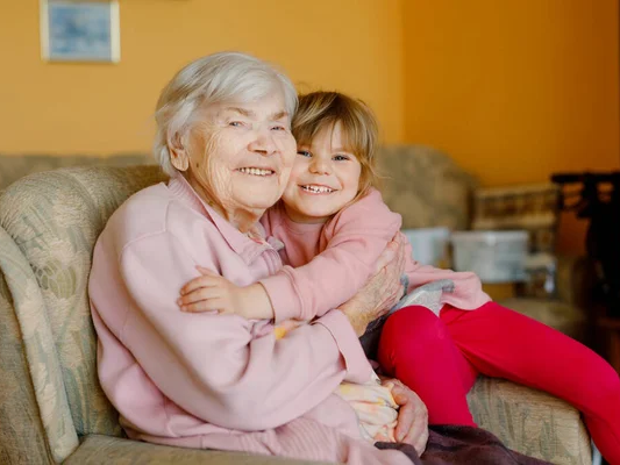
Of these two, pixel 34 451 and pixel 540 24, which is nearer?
pixel 34 451

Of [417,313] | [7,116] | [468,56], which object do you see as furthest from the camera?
[468,56]

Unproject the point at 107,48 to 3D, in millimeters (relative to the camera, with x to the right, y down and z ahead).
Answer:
(-914, -833, 3553)

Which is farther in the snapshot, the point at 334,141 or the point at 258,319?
the point at 334,141

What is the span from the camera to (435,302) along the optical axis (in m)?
1.67

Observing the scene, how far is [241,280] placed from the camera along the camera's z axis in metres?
1.30

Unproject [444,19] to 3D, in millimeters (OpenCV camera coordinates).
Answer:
(709, -1122, 4138)

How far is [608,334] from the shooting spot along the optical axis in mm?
2901

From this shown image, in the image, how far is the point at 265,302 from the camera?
126 centimetres

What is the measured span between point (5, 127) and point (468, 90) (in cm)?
226

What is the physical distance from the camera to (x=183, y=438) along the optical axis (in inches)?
47.1

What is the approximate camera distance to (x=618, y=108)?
132 inches

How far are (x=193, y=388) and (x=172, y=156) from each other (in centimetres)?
45

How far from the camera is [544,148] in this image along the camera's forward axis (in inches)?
146

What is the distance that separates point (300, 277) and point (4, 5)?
2603mm

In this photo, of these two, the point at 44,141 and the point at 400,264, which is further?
the point at 44,141

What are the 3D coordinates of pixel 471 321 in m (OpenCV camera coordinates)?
(0.35, 0.19, 1.70)

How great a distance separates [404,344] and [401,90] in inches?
123

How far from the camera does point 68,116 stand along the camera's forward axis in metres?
3.48

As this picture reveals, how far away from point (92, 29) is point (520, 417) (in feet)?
8.92

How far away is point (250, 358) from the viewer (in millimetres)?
1163

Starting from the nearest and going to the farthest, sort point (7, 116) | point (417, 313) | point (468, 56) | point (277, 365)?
point (277, 365) < point (417, 313) < point (7, 116) < point (468, 56)

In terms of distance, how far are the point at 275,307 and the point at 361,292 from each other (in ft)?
0.87
